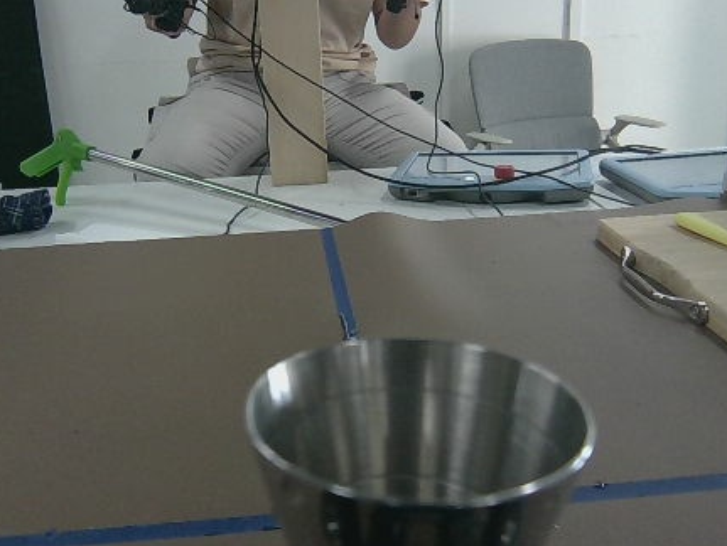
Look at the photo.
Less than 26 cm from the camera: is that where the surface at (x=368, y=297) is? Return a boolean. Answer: False
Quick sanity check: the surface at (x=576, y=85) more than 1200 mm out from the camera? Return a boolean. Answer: True
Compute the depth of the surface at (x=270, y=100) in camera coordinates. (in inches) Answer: 48.5 in
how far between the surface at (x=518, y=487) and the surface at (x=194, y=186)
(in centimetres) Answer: 91.4 cm
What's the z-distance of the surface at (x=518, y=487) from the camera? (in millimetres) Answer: 217 mm
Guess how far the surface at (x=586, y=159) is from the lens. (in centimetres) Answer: 123.8 cm
